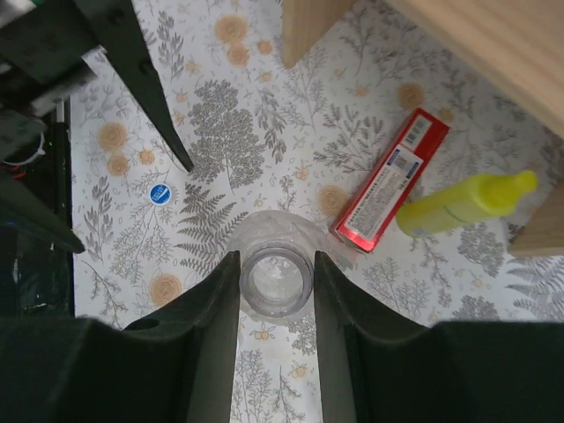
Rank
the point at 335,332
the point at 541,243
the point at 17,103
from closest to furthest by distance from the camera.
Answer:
1. the point at 335,332
2. the point at 17,103
3. the point at 541,243

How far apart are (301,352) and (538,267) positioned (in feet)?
1.047

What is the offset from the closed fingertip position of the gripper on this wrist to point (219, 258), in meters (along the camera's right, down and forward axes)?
(-0.077, 0.035, 0.285)

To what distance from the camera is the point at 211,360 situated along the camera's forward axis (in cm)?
8.1

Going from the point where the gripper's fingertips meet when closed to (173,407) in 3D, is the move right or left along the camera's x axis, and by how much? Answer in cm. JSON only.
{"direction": "left", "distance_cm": 1.8}

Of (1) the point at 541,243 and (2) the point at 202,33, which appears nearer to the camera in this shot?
(1) the point at 541,243

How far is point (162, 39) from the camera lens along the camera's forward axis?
1.572 feet

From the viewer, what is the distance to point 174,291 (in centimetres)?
42.8

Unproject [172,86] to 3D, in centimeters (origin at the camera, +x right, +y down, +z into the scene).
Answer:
(-15.0, -17.5, 46.8)

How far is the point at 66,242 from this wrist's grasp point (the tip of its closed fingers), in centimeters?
15.1

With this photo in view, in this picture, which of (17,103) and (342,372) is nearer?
(342,372)

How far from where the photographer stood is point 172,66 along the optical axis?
47.3cm

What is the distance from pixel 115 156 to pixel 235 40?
22.9 cm

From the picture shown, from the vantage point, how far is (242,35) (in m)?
0.481

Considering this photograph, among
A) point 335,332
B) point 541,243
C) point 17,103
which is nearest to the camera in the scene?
point 335,332

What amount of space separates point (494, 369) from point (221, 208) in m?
0.424

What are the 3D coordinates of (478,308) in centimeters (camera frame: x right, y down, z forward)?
(24.5, 11.6, 42.7)

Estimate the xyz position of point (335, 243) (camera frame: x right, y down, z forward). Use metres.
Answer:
(0.066, 0.035, 0.430)

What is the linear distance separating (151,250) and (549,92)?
42.4 cm

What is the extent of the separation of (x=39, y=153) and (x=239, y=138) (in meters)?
0.255

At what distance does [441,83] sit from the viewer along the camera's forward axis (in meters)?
0.472

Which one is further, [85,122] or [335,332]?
[85,122]

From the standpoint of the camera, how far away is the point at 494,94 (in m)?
0.470

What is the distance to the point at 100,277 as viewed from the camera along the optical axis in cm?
42.9

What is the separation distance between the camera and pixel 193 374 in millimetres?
65

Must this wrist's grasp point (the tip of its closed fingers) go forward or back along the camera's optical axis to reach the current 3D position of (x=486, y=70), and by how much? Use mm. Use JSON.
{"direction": "forward", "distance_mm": 102}

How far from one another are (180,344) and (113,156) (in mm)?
456
